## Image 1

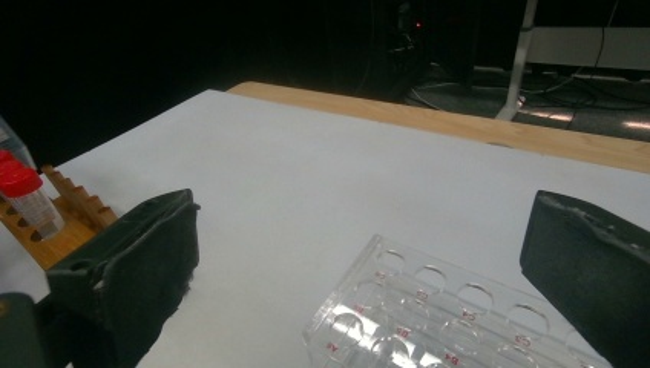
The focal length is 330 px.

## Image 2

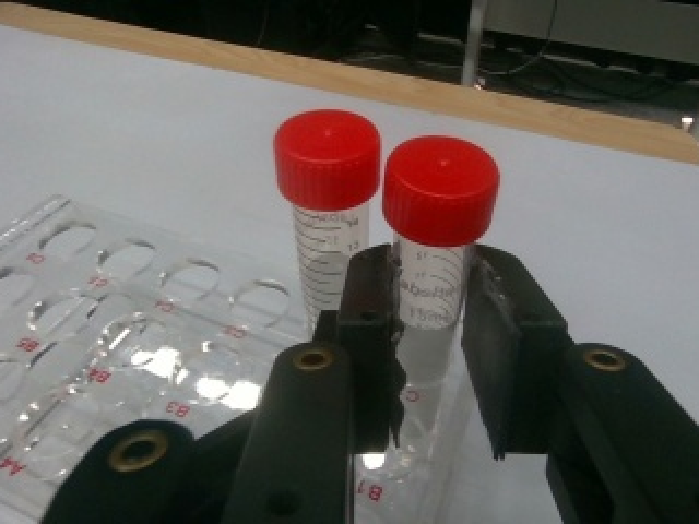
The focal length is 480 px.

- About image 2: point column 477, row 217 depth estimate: 7 centimeters.
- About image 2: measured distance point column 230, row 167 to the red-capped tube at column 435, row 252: 26 centimeters.
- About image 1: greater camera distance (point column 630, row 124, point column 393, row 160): Point column 630, row 124.
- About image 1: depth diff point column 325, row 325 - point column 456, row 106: -157 centimeters.
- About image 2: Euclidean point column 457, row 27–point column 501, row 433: 220 centimeters.
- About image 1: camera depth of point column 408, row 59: 189 centimeters.
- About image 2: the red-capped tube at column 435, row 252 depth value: 8 centimeters.
